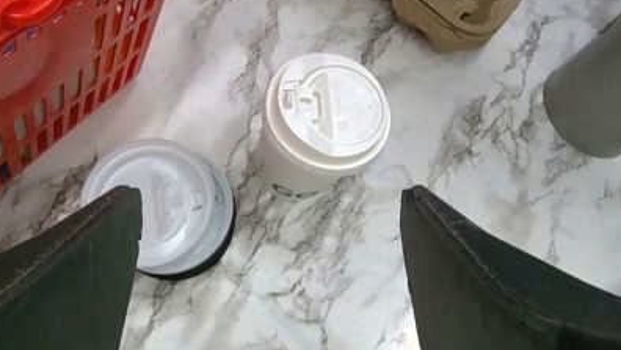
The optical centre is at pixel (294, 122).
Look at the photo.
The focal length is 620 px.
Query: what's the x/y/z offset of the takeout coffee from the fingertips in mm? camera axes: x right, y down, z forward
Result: (27, -18, 256)
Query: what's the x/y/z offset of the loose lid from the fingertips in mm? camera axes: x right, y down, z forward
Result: (-87, 41, 287)
